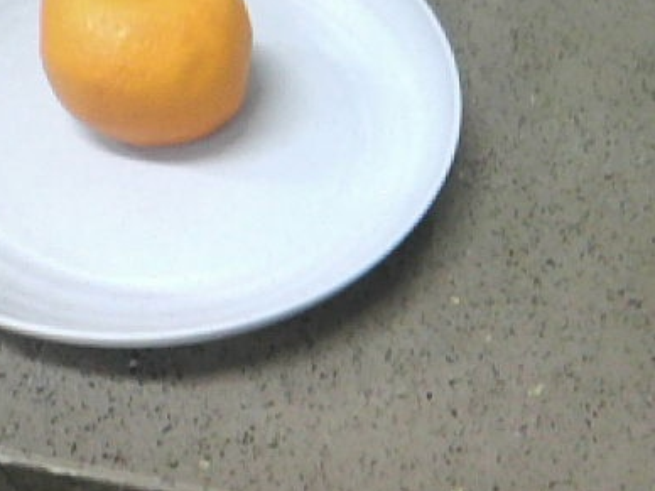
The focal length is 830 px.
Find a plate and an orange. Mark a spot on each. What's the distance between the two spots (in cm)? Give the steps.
Plate: pixel (287, 186), depth ≈ 31.6 cm
Orange: pixel (146, 43), depth ≈ 27.3 cm
Offset in the image plane ≈ 5.7 cm
Depth offset = 31.6 - 27.3 = 4.3 cm
Total distance = √(offset in the image plane² + depth offset²) = √(5.7² + 4.3²) = 7.1 cm
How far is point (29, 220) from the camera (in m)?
0.297
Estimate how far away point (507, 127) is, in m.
0.351
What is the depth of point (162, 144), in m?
0.309
